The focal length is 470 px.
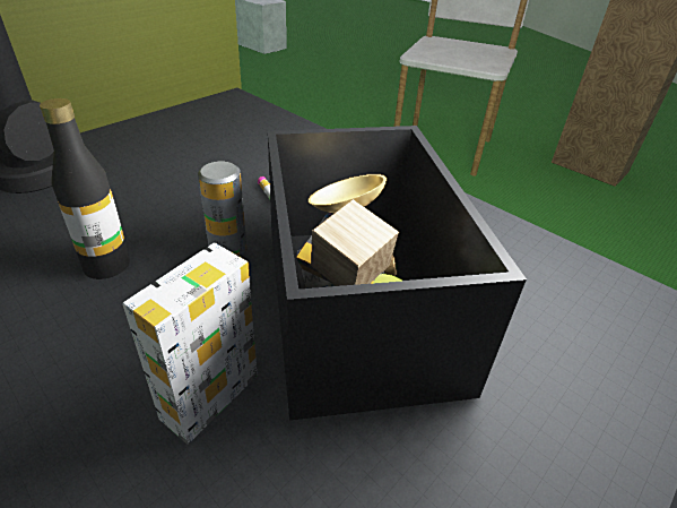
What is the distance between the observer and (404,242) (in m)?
0.69

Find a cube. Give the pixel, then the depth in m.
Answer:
(352, 246), 0.431 m

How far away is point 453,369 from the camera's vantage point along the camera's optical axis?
1.531ft

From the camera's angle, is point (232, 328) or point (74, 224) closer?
point (232, 328)

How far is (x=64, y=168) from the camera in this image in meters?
0.51

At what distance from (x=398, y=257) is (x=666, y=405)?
337 millimetres

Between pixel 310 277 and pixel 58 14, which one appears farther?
pixel 58 14

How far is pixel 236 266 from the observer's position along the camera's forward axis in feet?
1.31

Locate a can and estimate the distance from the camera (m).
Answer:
[223,206], 0.584 m

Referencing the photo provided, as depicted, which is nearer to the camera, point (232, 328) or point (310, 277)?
point (232, 328)

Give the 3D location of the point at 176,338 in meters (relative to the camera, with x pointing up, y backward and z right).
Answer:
(-0.066, -0.369, -0.128)

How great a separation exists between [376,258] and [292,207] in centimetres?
25.0

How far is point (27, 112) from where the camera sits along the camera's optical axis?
0.69 meters

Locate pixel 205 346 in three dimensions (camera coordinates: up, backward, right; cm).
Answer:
(-7.9, -40.6, -11.6)

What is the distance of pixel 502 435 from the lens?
0.48 metres

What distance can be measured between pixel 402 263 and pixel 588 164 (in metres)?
1.83

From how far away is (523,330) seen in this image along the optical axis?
58.4cm

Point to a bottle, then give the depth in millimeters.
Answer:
(84, 196), 529 millimeters

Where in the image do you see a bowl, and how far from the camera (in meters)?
(348, 192), 0.586 meters

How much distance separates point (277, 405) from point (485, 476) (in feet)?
0.68

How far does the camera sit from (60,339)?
53.2cm
